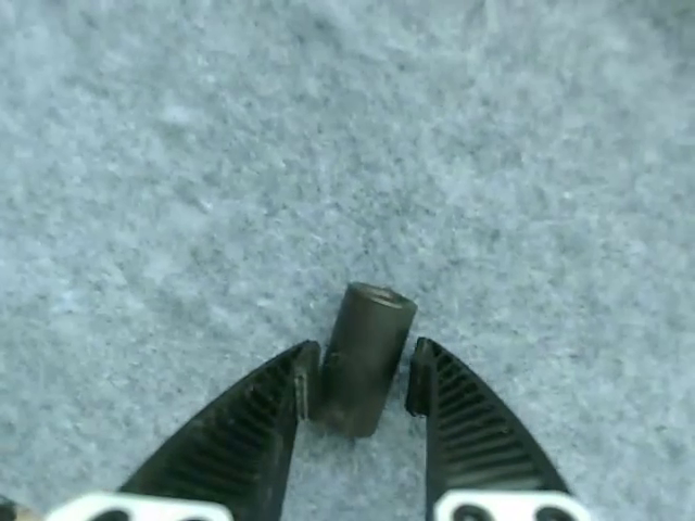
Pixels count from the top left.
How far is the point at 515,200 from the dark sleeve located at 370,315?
Approx. 4.7 centimetres.

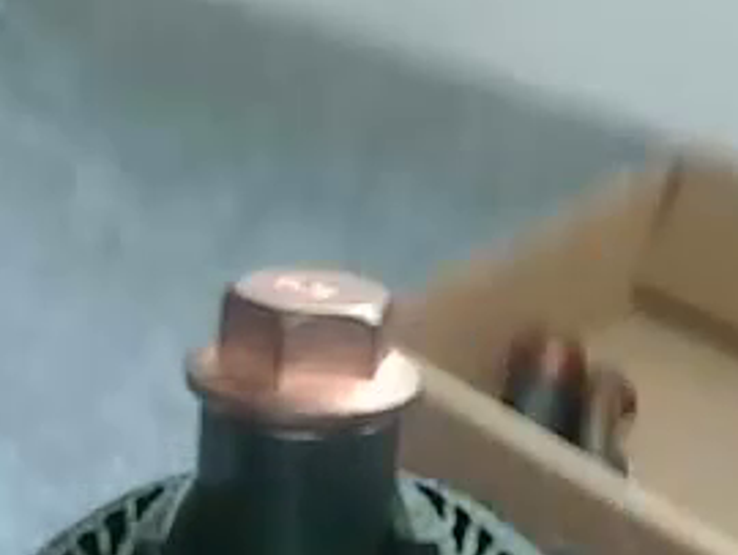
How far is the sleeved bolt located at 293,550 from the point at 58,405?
Approx. 24.8 centimetres.

